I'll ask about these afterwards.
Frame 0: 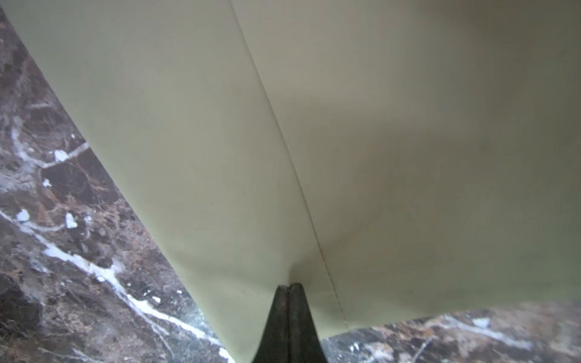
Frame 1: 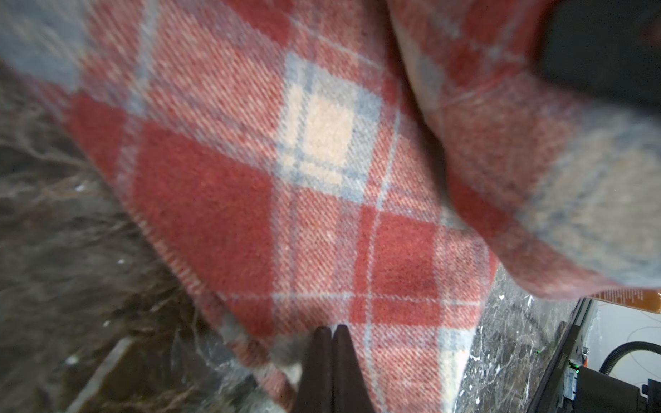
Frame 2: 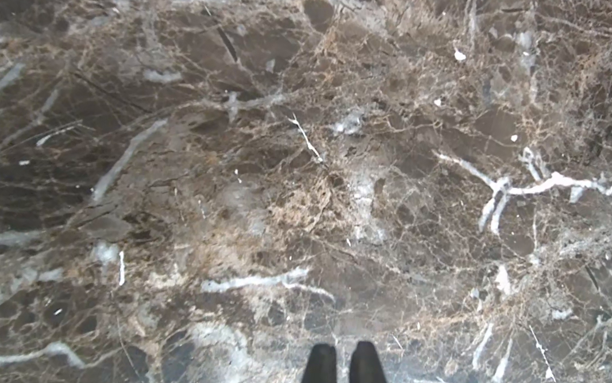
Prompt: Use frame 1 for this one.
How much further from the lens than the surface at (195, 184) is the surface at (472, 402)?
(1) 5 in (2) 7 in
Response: (1)

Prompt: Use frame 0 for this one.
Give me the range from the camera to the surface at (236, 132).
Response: 4 in.

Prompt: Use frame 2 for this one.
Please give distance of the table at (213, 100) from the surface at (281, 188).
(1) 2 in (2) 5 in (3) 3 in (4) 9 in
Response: (1)

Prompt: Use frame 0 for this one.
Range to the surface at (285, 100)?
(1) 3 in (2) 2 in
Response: (1)

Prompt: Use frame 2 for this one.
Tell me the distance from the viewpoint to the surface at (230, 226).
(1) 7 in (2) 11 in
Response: (1)

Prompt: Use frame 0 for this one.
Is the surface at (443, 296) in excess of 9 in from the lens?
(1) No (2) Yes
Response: (1)

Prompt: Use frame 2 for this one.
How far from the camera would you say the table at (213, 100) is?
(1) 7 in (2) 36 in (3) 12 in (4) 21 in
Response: (1)

